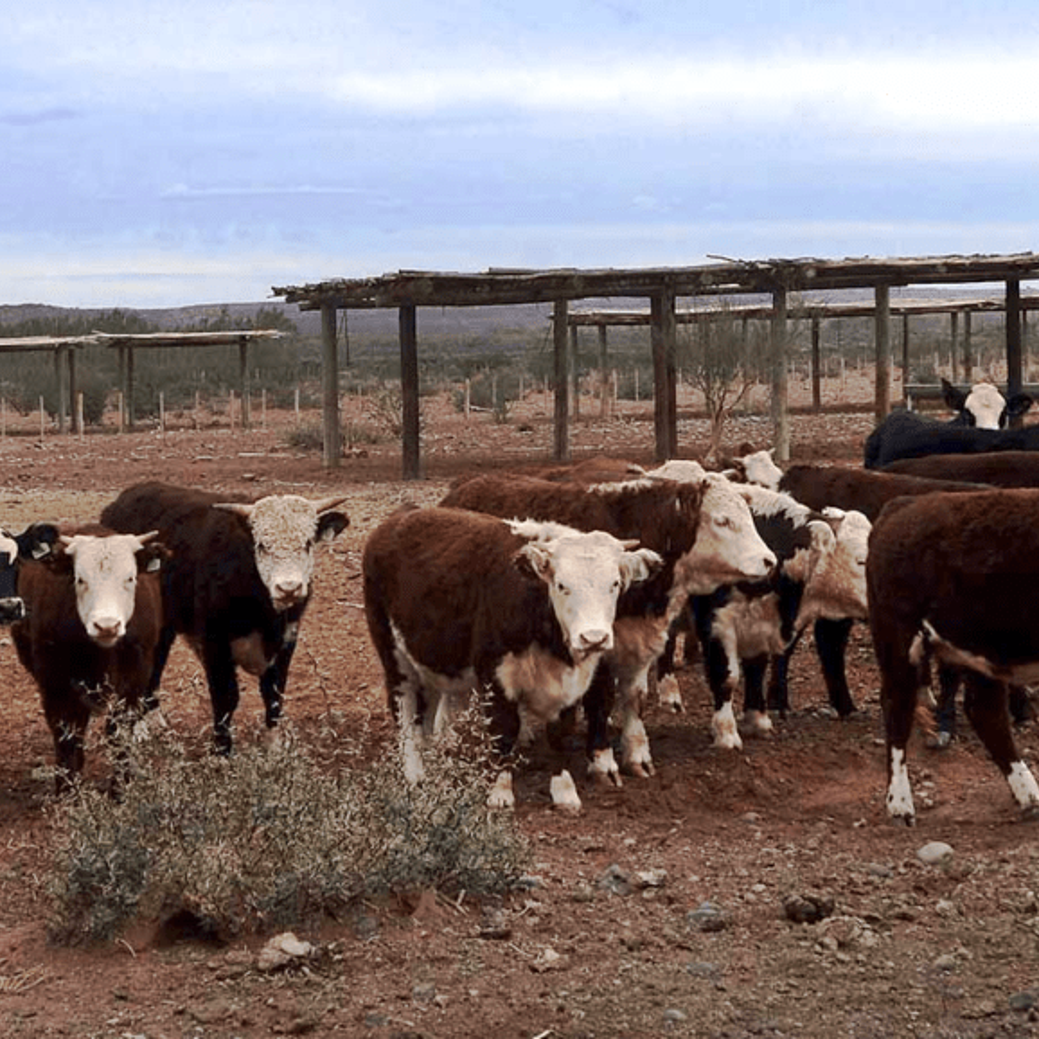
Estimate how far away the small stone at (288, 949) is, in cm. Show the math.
Opposite edges: (255, 966), (314, 947)
Real span ≈ 22.1 cm
Span in pixels = √((314 − 255)² + (966 − 947)²) = 62 px
Focal length ≈ 1920 px
Distance = focal length × real span / span in pixels = 1920 × 22.1 / 62 = 684.4 cm
